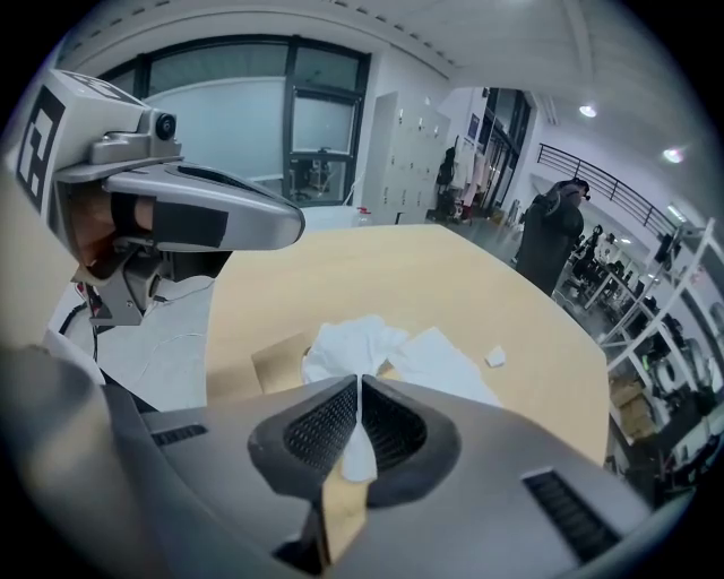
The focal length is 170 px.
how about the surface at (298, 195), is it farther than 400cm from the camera No.
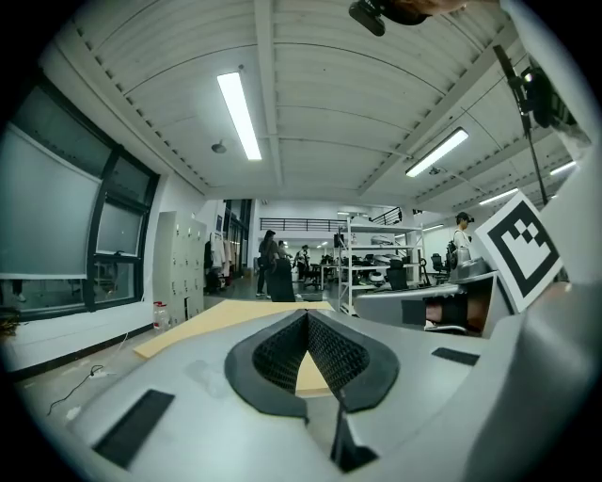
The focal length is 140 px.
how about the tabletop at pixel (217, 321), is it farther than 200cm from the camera No.
